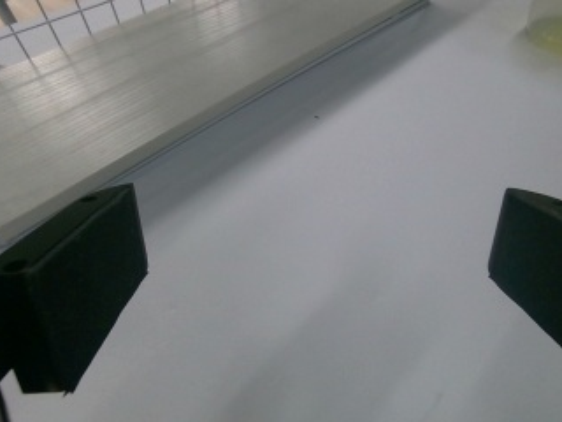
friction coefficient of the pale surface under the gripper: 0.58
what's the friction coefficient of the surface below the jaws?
it's 0.58
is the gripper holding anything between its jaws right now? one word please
no
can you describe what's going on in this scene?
two dark, blocky gripper jaws are open above a smooth pale surface that's mostly empty. a light, streaky panel or ledge runs diagonally across the upper left, with a wire grid beyond it. part of a see-through item with something yellowish at its bottom peeks in at the top right corner.
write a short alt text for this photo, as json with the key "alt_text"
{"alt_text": "two dark gripper jaws held open over a mostly bare, pale surface"}
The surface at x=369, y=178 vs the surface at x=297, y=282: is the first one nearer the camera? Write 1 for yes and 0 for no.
0
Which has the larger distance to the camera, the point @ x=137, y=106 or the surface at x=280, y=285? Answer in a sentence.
The point @ x=137, y=106 is deeper.
